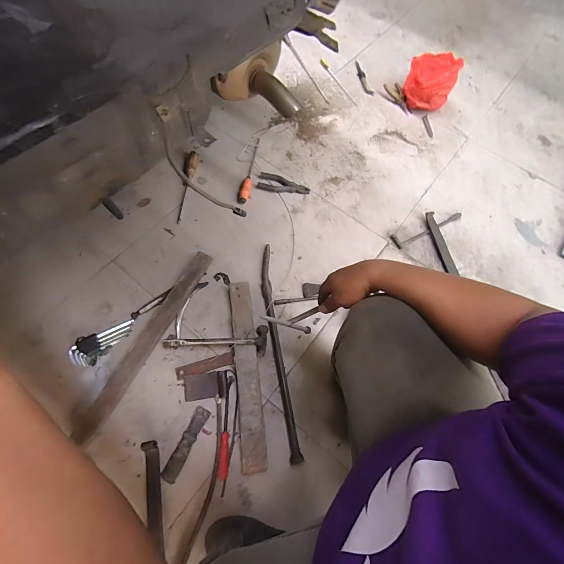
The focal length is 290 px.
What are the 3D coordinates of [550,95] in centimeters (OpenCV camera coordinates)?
(108.5, -75.3, 119.8)

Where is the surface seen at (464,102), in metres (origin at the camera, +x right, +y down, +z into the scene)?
(0.707, -0.697, 1.146)

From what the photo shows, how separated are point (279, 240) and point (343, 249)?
0.653 ft

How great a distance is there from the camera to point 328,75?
47.06 inches

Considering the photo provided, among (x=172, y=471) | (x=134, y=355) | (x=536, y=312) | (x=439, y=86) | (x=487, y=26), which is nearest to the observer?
(x=536, y=312)

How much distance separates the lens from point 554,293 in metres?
0.892

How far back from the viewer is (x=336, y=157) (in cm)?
104.0

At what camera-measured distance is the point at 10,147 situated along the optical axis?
0.235 metres

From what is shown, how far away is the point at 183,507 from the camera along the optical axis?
63.3cm

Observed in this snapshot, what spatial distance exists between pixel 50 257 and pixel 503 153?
1538mm

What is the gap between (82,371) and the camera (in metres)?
0.717

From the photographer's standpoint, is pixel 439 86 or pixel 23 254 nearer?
pixel 23 254

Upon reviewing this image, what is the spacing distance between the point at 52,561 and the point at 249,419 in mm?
511

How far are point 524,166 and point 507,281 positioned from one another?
480mm

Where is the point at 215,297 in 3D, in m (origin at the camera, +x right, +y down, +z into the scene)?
(-0.188, 0.044, 0.821)

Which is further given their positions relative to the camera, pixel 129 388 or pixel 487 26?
pixel 487 26

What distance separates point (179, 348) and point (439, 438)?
2.115 ft

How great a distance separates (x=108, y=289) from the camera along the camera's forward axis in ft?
2.681

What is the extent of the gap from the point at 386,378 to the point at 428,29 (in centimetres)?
165.5

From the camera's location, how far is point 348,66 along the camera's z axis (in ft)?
3.998

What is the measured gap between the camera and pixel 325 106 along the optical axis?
3.749ft

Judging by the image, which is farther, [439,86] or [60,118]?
[439,86]

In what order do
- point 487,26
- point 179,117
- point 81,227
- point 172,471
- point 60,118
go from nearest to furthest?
1. point 60,118
2. point 179,117
3. point 172,471
4. point 81,227
5. point 487,26
